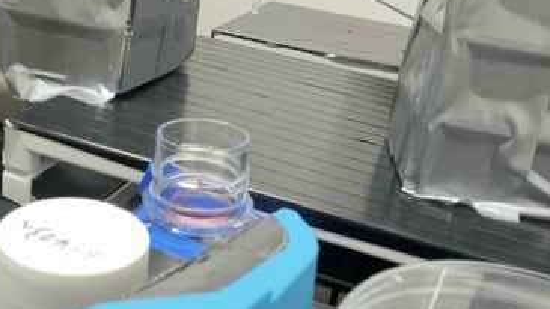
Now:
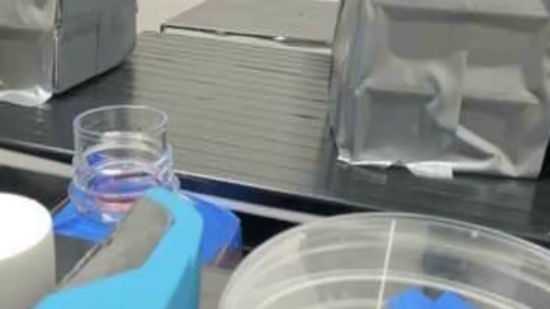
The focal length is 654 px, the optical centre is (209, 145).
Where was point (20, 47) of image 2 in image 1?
[88, 45]
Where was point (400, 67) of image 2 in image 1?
[478, 105]
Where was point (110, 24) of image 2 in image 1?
[174, 29]
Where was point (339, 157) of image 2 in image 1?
[403, 188]
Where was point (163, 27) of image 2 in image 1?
[214, 33]
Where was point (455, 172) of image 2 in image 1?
[522, 216]
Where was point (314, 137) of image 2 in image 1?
[373, 164]
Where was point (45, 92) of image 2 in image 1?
[109, 92]
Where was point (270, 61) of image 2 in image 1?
[326, 79]
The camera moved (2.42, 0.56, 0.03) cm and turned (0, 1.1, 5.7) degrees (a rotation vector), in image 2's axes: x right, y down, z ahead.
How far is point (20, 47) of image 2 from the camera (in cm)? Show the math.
Same point in image 1: (88, 45)
Lens distortion: small
Without the rotation = (88, 45) rotated by (0, -1.1, -5.7) degrees = (66, 58)
Disparity in x = 66 - 20 = 46 px
Pixels from centre = 66 - 209 = -143 px
Depth = (focal length * move right - pixels from centre * move ahead) / disparity = (654 * 2.42 - (-143) * 0.03) / 46 = (1582.68 - (-4.29)) / 46 = 1586.97 / 46 = 34.5 cm
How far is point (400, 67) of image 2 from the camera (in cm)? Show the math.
Same point in image 1: (478, 105)
Lens distortion: small
Without the rotation = (478, 105) rotated by (0, -1.1, -5.7) degrees = (458, 80)
Disparity in x = 458 - 400 = 58 px
Pixels from centre = 458 - 209 = 249 px
Depth = (focal length * move right - pixels from centre * move ahead) / disparity = (654 * 2.42 - 249 * 0.03) / 58 = (1582.68 - 7.47) / 58 = 1575.21 / 58 = 27.2 cm
